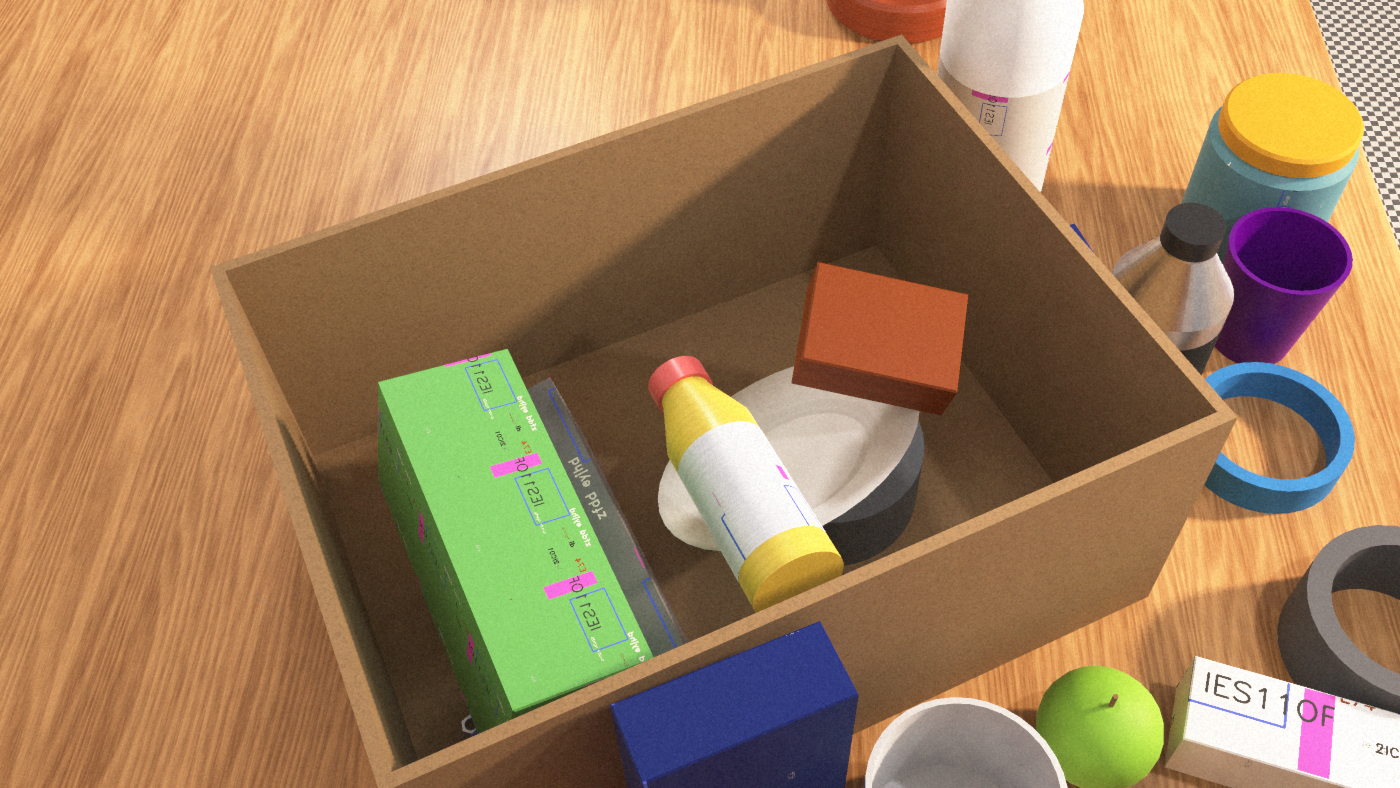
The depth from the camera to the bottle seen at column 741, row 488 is 60.4 centimetres.
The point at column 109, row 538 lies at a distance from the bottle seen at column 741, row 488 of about 40.6 centimetres.
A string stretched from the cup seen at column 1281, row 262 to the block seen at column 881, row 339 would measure 32.3 centimetres.
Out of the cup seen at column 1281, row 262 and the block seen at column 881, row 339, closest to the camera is the block.
